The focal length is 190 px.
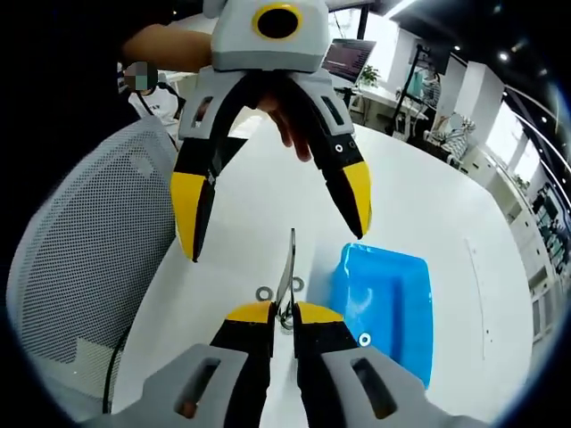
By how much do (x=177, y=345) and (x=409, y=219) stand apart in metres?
0.42

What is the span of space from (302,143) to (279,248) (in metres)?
0.14

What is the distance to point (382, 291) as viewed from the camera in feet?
0.70

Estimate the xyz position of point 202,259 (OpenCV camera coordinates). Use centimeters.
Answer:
(-10.6, 5.3, 21.8)

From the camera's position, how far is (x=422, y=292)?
0.566ft

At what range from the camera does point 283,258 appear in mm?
236

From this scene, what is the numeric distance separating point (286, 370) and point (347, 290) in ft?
0.35

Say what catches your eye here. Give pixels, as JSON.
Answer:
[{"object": "thin metal tweezers", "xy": [290, 263]}, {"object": "mesh office chair", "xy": [98, 232]}]

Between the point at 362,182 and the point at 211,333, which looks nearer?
the point at 362,182

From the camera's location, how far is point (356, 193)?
0.11 m

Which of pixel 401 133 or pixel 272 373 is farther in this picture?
pixel 401 133

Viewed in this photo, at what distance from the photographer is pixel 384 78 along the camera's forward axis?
2.66 m

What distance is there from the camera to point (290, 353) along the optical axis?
160 millimetres

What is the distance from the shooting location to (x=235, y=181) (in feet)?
1.05

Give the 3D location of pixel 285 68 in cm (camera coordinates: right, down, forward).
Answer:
(-0.1, -10.6, 10.3)

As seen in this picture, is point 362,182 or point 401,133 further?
point 401,133

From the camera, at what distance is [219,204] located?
0.28 metres

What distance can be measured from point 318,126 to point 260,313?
11.9 centimetres
